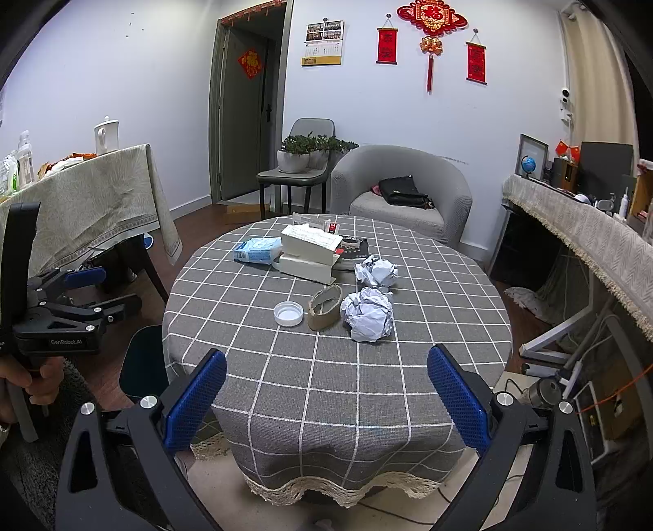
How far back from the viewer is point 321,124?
1.585m

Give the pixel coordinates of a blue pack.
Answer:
(257, 250)

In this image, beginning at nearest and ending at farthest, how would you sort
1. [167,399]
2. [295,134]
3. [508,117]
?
[167,399], [508,117], [295,134]

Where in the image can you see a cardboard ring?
(325,306)

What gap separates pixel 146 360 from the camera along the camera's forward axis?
526 mm

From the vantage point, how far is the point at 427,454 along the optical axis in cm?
16.4

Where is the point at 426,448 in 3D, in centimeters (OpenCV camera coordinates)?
(8.3, 14.3, 16.0)

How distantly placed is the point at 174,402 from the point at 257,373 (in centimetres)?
14.1

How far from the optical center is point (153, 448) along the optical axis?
4.4 centimetres

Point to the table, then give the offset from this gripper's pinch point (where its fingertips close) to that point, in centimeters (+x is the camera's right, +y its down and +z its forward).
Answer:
[327,409], offset (-0.1, 6.7, 4.7)

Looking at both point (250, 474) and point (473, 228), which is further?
point (473, 228)

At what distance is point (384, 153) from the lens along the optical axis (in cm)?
145.5

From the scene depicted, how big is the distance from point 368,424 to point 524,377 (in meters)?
1.043

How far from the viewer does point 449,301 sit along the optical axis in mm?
308

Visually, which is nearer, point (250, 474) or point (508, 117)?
point (250, 474)

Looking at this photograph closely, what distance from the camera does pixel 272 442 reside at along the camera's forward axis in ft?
0.506

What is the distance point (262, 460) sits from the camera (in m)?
0.155

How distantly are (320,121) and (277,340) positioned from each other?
1803 mm

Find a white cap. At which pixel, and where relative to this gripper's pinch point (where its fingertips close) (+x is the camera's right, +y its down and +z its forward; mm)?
(289, 313), offset (-41, 4, 134)

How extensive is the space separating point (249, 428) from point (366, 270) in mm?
222

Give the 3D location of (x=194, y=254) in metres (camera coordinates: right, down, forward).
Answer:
(-0.217, -0.035, 0.371)
